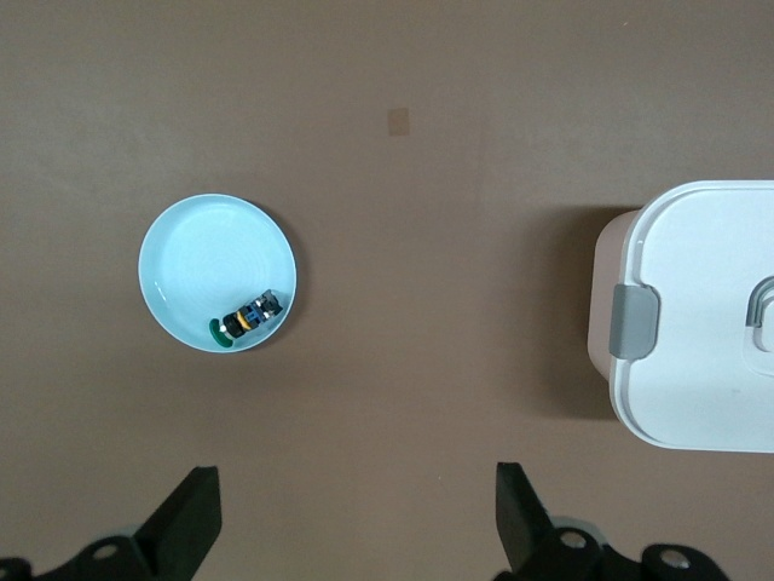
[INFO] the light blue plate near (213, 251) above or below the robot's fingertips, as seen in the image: above
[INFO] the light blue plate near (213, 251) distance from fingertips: 0.447 metres
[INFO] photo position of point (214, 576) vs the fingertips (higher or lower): lower
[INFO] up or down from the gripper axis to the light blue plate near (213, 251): up
